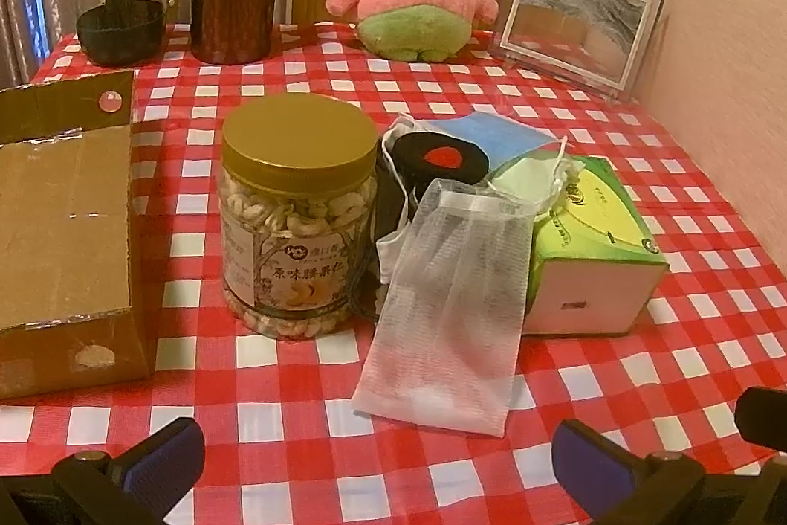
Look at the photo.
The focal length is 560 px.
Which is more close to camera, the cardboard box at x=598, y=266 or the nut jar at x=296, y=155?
the nut jar
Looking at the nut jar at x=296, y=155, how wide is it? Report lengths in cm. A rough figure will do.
9 cm
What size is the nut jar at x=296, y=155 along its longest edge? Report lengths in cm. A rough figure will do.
16 cm
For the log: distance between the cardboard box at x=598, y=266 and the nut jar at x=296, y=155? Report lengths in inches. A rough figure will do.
8 in
